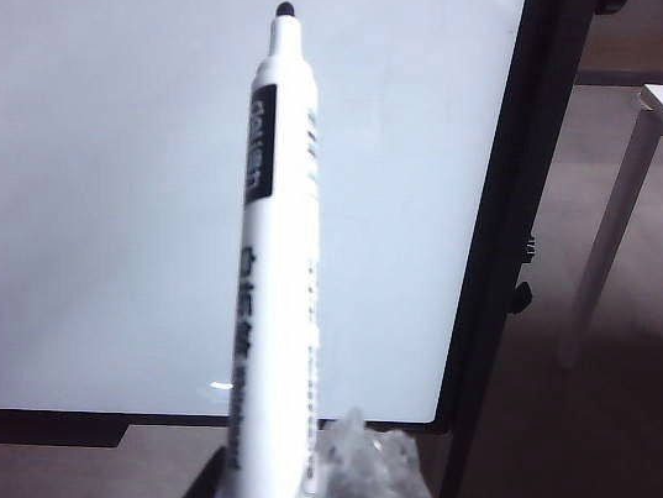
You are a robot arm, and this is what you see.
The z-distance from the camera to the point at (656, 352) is five feet.
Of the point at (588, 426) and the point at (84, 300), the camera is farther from the point at (588, 426).
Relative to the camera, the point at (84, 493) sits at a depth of four feet.
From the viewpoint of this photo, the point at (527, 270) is six feet away.
